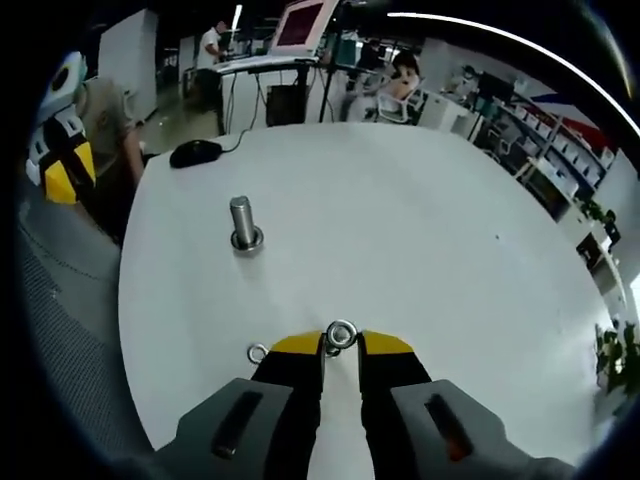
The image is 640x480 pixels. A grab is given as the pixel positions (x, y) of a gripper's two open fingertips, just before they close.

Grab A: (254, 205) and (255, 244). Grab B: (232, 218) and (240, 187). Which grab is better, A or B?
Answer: A

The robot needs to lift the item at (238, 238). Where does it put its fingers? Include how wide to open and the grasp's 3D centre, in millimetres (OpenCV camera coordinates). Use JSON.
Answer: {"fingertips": [[224, 230], [263, 220]], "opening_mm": 42, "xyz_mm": [-90, -13, 196]}

